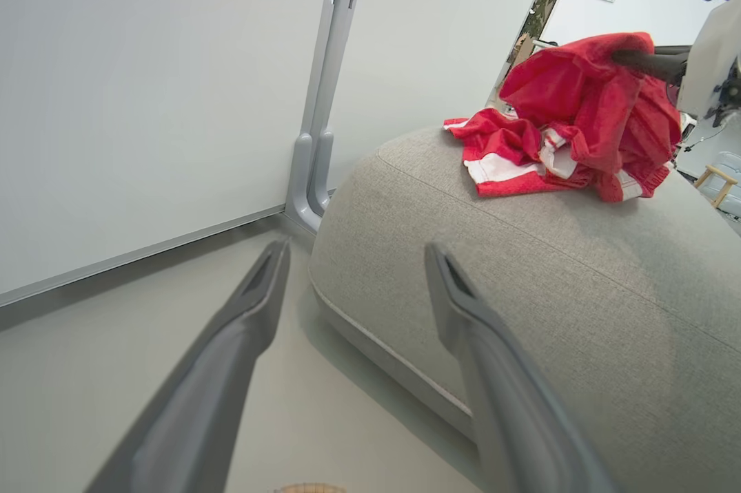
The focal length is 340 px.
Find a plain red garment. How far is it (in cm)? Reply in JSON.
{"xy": [575, 94], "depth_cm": 34.7}
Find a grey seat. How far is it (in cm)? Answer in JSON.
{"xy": [633, 292], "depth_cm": 29.1}
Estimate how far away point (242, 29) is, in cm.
45.5
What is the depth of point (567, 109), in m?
0.36
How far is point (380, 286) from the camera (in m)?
0.41
